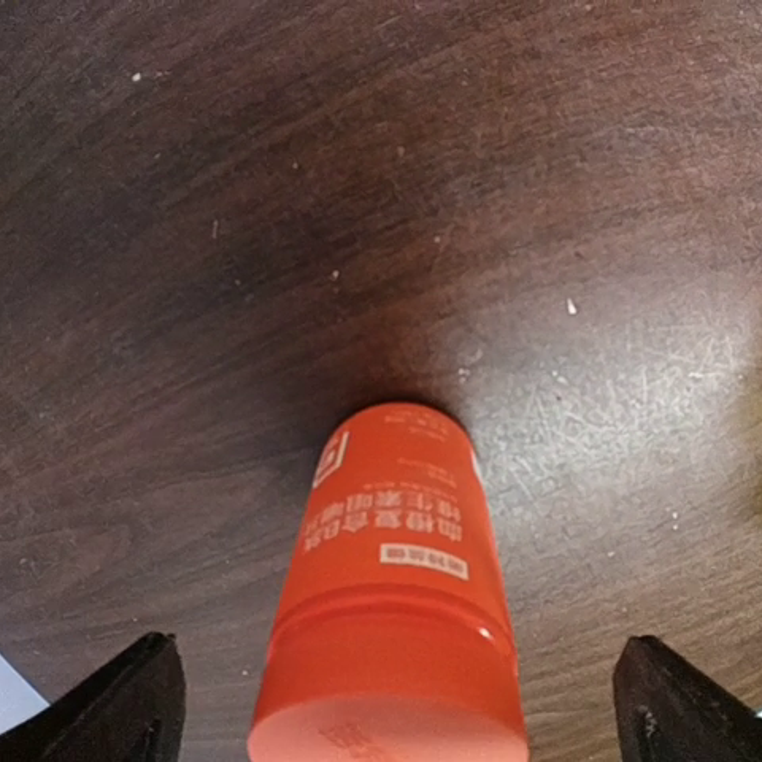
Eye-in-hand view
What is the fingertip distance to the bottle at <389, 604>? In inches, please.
0.7 in.
